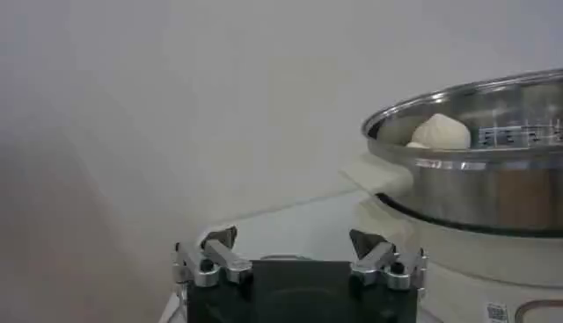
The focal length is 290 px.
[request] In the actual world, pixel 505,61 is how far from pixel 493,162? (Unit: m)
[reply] 0.529 m
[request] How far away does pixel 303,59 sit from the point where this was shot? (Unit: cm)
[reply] 58.9 cm
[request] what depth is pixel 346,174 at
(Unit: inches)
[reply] 12.3 in
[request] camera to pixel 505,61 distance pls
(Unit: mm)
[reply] 588 mm
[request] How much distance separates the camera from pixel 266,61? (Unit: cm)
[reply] 59.1 cm
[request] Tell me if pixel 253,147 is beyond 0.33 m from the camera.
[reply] Yes
